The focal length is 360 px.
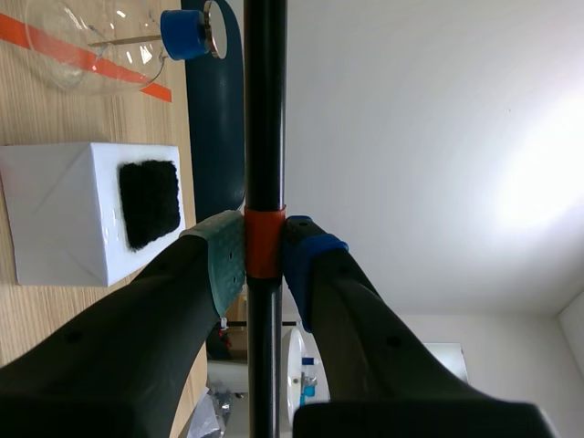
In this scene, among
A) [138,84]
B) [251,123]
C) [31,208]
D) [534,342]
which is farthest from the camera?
[534,342]

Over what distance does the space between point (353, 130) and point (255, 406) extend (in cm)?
142.3

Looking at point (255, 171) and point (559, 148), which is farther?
point (559, 148)

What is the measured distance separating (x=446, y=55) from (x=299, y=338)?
176.7 cm

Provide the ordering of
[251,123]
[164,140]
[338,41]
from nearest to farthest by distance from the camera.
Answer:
1. [251,123]
2. [164,140]
3. [338,41]

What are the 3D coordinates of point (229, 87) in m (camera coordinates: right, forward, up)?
(-0.135, 0.702, 0.256)

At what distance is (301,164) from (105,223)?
1.360 metres

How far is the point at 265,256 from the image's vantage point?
4.73 inches

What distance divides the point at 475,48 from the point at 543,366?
2183mm

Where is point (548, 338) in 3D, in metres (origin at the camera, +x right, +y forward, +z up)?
(1.747, 2.451, -0.844)

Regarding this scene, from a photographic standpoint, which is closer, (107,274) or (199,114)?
(107,274)

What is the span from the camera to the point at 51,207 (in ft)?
0.873

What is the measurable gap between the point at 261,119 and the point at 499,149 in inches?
65.61

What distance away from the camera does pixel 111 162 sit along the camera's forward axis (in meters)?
0.280

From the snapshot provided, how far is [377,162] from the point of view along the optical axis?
1578 millimetres

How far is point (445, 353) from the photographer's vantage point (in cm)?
242.6

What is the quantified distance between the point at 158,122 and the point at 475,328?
2662 millimetres

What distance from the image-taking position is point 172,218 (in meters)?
0.369

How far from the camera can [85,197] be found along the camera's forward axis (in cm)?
26.2

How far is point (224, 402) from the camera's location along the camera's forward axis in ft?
6.911

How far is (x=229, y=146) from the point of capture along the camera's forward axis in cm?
70.6

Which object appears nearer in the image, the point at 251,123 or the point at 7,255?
the point at 251,123

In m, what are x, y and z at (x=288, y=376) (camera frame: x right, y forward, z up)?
(-0.053, 2.056, -0.923)
